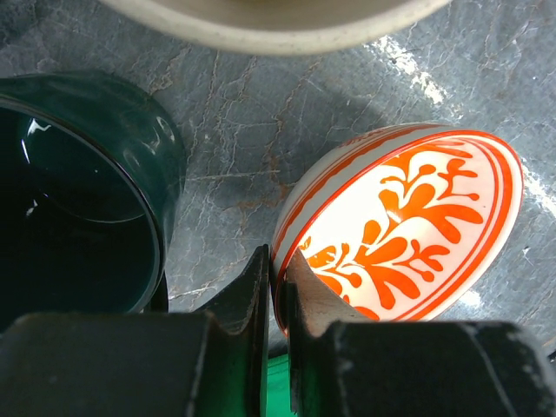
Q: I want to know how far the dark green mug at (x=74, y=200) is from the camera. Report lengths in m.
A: Maybe 0.180 m.
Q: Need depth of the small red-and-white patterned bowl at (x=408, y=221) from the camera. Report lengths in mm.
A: About 181 mm from the camera.
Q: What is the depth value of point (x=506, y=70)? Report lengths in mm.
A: Around 180 mm.
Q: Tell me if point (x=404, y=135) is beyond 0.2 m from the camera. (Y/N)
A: N
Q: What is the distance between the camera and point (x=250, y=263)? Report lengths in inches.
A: It's 4.7 in away.
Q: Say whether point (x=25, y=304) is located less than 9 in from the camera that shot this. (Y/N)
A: Y
